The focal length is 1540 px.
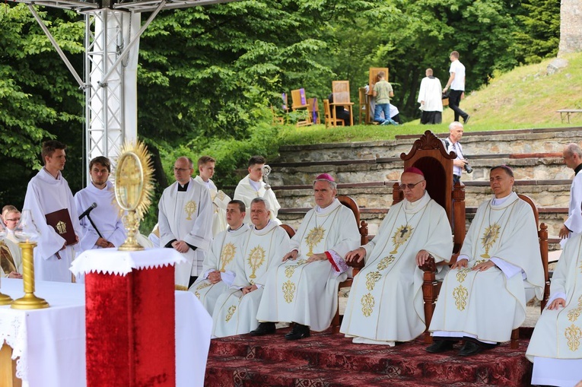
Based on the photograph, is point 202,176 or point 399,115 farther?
point 399,115

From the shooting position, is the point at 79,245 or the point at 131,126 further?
the point at 131,126

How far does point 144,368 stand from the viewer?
24.7ft

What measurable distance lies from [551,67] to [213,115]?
1197 centimetres

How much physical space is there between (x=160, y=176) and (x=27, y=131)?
4.85 m

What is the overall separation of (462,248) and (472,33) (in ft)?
117

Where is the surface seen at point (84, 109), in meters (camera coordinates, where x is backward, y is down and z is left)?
(-23.68, -1.28, 3.18)

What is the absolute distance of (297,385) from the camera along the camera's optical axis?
1062cm

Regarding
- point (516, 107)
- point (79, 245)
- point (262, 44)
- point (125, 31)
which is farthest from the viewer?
point (516, 107)

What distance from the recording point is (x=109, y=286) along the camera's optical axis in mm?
7386

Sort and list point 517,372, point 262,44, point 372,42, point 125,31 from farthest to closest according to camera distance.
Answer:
1. point 372,42
2. point 262,44
3. point 125,31
4. point 517,372

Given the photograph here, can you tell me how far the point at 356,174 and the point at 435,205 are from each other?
11.6 m

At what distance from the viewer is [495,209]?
40.7ft

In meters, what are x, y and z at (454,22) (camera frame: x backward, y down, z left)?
(-47.91, -5.31, -5.08)

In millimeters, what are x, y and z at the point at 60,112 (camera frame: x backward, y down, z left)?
(-23939, -1263, 3576)

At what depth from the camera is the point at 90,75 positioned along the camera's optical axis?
1695 centimetres

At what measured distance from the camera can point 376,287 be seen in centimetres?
1223

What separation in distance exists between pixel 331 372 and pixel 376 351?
613 millimetres

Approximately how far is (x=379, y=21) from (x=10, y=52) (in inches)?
302

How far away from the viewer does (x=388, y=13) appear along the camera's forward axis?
87.2 ft

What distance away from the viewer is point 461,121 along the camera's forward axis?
3339 cm

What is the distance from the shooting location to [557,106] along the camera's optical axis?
3122 cm

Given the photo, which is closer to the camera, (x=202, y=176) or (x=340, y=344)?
(x=340, y=344)
